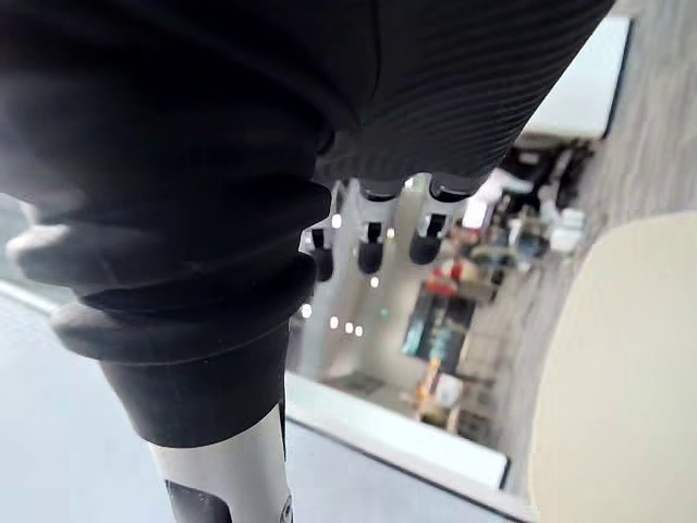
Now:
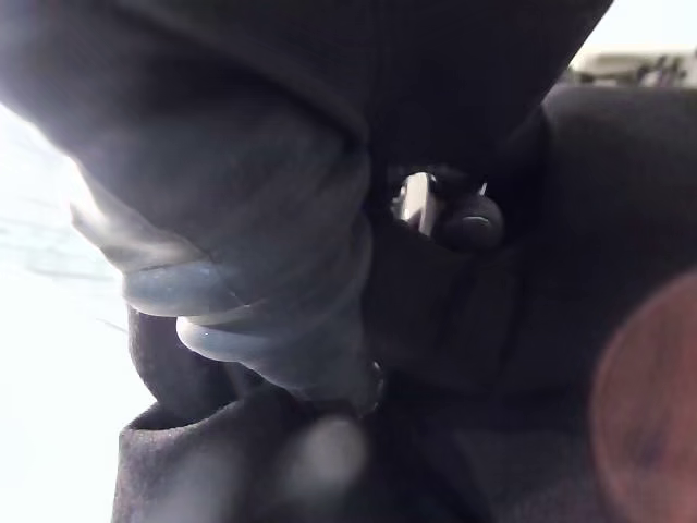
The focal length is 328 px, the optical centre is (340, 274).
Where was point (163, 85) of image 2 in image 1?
on the gripper
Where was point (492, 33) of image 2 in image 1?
on the gripper
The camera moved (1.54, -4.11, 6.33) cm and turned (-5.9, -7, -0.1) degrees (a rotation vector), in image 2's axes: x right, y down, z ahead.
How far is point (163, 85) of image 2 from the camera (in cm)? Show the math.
In image 1: it moves with the camera, so can't triangulate
Depth by eye ~ 3.8 cm
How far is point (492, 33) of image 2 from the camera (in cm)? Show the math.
In image 1: it moves with the camera, so can't triangulate
Depth by eye ~ 4.7 cm
